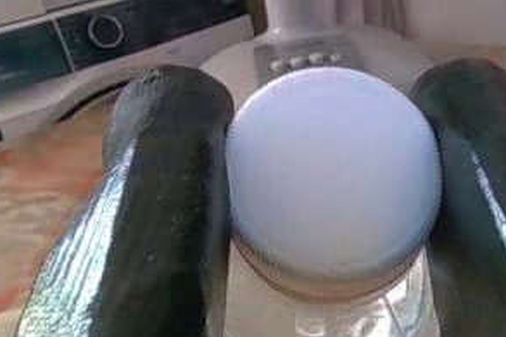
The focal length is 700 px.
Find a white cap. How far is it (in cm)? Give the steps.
Position in the image: (330, 151)
Edge pixels: (324, 68), (346, 295)
Span in pixels = sqrt((346 - 324)**2 + (295 - 68)**2) = 228 px
Physical span ~ 2.9 cm
Distance = focal length * physical span / span in pixels = 700 * 2.9 / 228 = 8.9 cm
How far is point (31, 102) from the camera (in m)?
0.952
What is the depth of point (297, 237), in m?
0.082
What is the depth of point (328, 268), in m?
0.081
